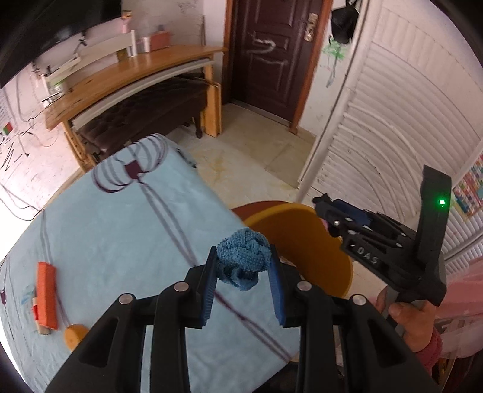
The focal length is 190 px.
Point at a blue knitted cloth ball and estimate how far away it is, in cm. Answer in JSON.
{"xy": [243, 264], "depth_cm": 10.1}
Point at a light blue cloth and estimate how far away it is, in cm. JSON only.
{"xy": [120, 227], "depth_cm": 20.1}
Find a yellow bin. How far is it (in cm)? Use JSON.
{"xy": [302, 232], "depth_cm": 41.3}
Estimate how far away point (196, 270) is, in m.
0.091
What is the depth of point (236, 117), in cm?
166.2
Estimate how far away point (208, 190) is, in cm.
24.3
